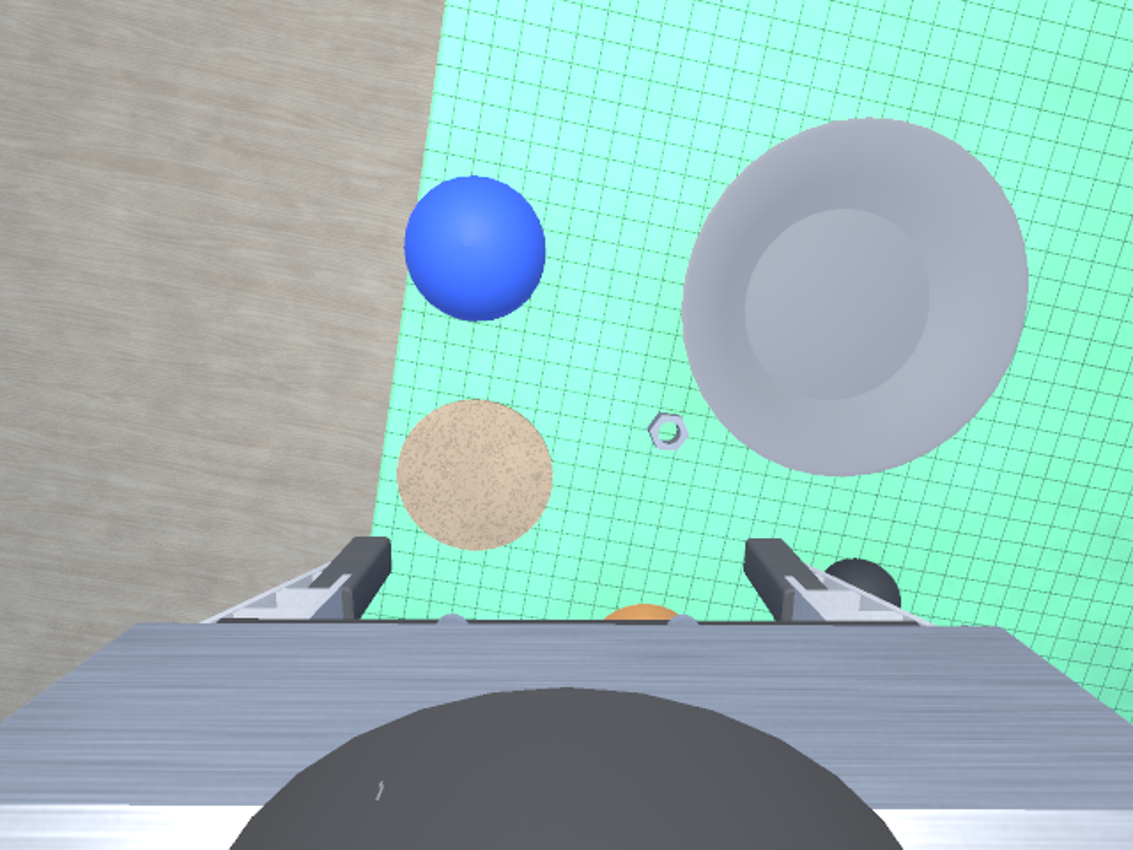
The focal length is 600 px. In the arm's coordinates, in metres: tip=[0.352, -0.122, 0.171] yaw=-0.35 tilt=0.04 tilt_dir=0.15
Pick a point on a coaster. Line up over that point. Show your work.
Coaster: at (475, 475)
Where the gripper would land: (554, 417)
Gap right in the picture ≈ -0.045 m
Gap up in the picture ≈ -0.032 m
Picture right, in the arm's axes = (cos(yaw), sin(yaw)) = (cos(-0.35), sin(-0.35)) = (0.939, -0.343)
Picture up, in the arm's axes = (-sin(yaw), cos(yaw)) = (0.343, 0.939)
Move = gap right × picture right + gap up × picture up = -0.045 × (0.939, -0.343) + (-0.032) × (0.343, 0.939) = (-0.053, -0.015) m
New position = tip + move = (0.352, -0.122) + (-0.053, -0.015) = (0.299, -0.137) m
Length of the move = √((-0.053)² + (-0.015)²) = 0.055 m
Lined up to begin with (within 0.02 m)? 0.055 ≥ 0.02, so no
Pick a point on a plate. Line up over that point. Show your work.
Plate: at (855, 296)
Where the gripper would land: (554, 417)
Gap right in the picture ≈ 0.163 m
Gap up in the picture ≈ 0.066 m
Picture right, in the arm's axes = (cos(yaw), sin(yaw)) = (cos(-0.35), sin(-0.35)) = (0.939, -0.343)
Picture up, in the arm's axes = (-sin(yaw), cos(yaw)) = (0.343, 0.939)
Move = gap right × picture right + gap up × picture up = 0.163 × (0.939, -0.343) + 0.066 × (0.343, 0.939) = (0.176, 0.006) m
New position = tip + move = (0.352, -0.122) + (0.176, 0.006) = (0.528, -0.116) m
Length of the move = √(0.176² + 0.006²) = 0.176 m
Lined up to begin with (within 0.02 m)? 0.176 ≥ 0.02, so no
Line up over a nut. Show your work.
Nut: at (675, 440)
Where the gripper would land: (554, 417)
Gap right in the picture ≈ 0.067 m
Gap up in the picture ≈ -0.012 m
Picture right, in the arm's axes = (cos(yaw), sin(yaw)) = (cos(-0.35), sin(-0.35)) = (0.939, -0.343)
Picture up, in the arm's axes = (-sin(yaw), cos(yaw)) = (0.343, 0.939)
Move = gap right × picture right + gap up × picture up = 0.067 × (0.939, -0.343) + (-0.012) × (0.343, 0.939) = (0.059, -0.034) m
New position = tip + move = (0.352, -0.122) + (0.059, -0.034) = (0.411, -0.156) m
Length of the move = √(0.059² + (-0.034)²) = 0.068 m
Lined up to begin with (within 0.02 m)? 0.068 ≥ 0.02, so no
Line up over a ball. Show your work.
Ball: at (475, 248)
Where the gripper would land: (554, 417)
Gap right in the picture ≈ -0.035 m
Gap up in the picture ≈ 0.083 m
Picture right, in the arm's axes = (cos(yaw), sin(yaw)) = (cos(-0.35), sin(-0.35)) = (0.939, -0.343)
Picture up, in the arm's axes = (-sin(yaw), cos(yaw)) = (0.343, 0.939)
Move = gap right × picture right + gap up × picture up = -0.035 × (0.939, -0.343) + 0.083 × (0.343, 0.939) = (-0.004, 0.090) m
New position = tip + move = (0.352, -0.122) + (-0.004, 0.090) = (0.348, -0.032) m
Length of the move = √((-0.004)² + 0.090²) = 0.090 m
Lined up to begin with (within 0.02 m)? 0.090 ≥ 0.02, so no
